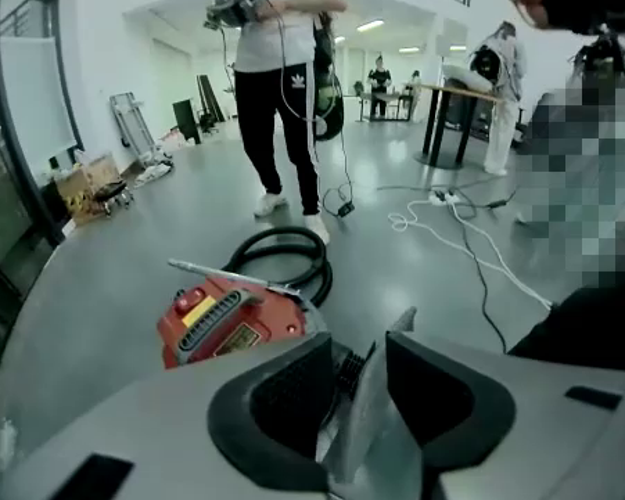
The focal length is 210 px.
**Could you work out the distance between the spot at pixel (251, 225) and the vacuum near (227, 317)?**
About 1055 mm

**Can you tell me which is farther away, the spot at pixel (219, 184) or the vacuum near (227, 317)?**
The spot at pixel (219, 184)

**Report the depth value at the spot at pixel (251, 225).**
About 1279 mm

